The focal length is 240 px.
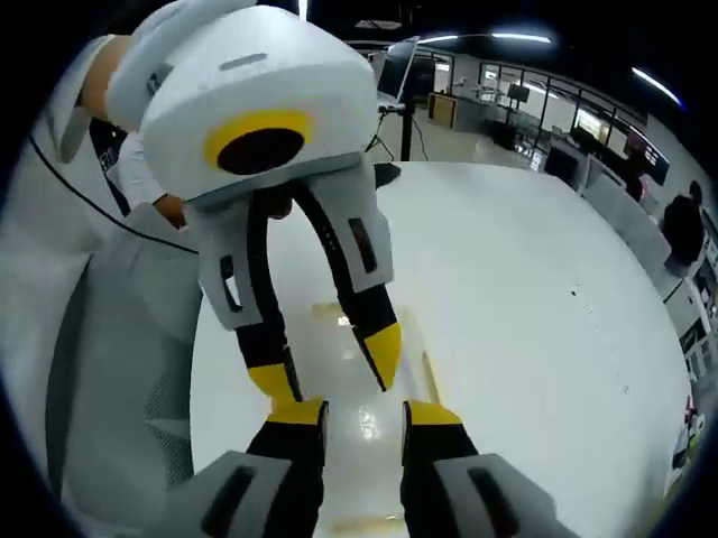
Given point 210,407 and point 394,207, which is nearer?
point 210,407

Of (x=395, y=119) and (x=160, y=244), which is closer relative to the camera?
(x=160, y=244)

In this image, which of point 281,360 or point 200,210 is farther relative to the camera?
point 281,360

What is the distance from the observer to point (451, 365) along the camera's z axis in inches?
9.20

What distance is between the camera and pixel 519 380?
213mm

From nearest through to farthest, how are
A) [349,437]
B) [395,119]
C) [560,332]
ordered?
[349,437], [560,332], [395,119]

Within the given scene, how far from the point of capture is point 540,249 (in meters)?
0.356

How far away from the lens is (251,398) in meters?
0.212

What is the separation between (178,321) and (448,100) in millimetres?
4846

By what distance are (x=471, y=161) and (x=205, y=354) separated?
3105 millimetres

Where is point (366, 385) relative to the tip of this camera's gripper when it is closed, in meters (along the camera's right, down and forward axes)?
(-0.005, 0.047, 0.097)

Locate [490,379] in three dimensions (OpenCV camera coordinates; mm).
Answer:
(145, 106, 219)

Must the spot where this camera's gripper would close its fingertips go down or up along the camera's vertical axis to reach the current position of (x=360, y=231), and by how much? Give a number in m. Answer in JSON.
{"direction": "up", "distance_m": 0.080}

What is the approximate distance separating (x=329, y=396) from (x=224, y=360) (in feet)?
0.435

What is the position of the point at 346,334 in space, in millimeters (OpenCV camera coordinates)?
(-16, 57, 262)

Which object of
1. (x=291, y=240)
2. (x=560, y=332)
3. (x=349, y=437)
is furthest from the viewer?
(x=291, y=240)

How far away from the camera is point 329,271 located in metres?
0.322

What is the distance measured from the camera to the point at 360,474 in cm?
16.6

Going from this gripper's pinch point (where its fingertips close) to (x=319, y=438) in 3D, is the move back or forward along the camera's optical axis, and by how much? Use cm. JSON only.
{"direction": "back", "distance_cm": 5.6}

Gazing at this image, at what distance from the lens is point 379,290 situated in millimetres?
118

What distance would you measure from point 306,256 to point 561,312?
1.336ft

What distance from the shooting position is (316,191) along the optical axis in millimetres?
98

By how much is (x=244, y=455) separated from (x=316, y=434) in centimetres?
2.9

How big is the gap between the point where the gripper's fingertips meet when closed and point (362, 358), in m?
0.119

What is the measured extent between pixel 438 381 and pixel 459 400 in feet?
0.105

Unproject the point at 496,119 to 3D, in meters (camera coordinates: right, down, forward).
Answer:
(2.660, -3.221, 3.199)

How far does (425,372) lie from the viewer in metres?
0.230
